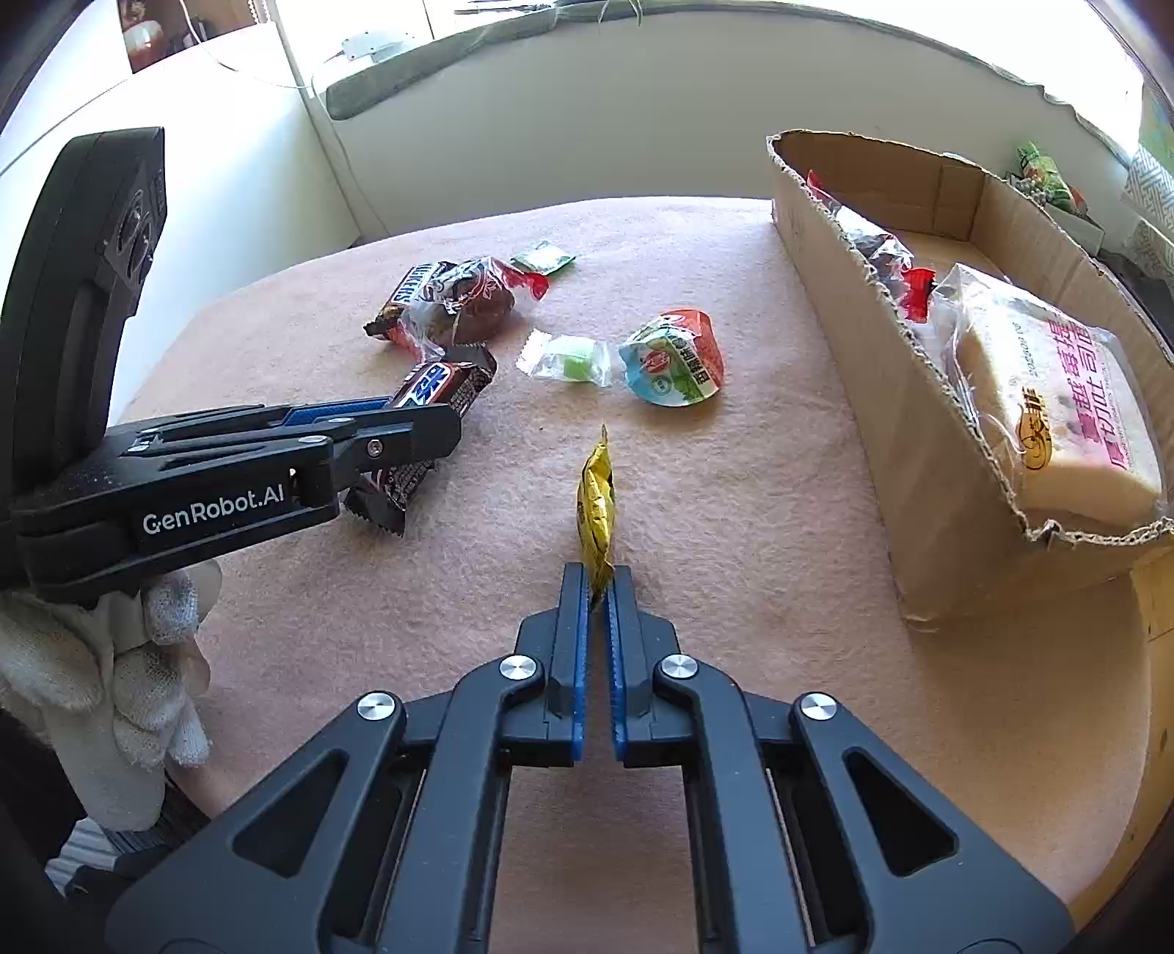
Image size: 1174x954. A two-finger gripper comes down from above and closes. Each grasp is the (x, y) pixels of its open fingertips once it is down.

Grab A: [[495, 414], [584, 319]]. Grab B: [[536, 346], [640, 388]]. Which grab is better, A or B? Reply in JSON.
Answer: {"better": "A", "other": "blocked"}

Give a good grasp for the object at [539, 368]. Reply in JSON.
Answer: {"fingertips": [[551, 398], [585, 335]]}

